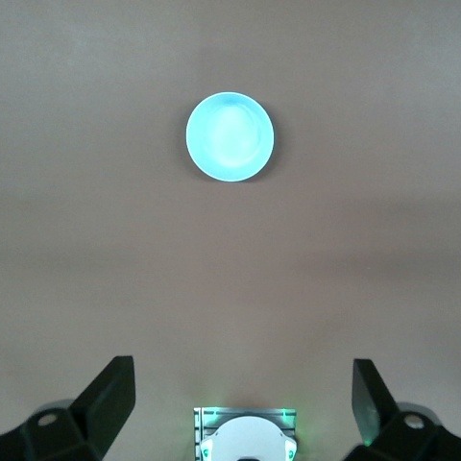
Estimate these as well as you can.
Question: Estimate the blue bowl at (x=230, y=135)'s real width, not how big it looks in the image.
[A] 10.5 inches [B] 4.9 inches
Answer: B

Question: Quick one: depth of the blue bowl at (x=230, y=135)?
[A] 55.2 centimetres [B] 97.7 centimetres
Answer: A

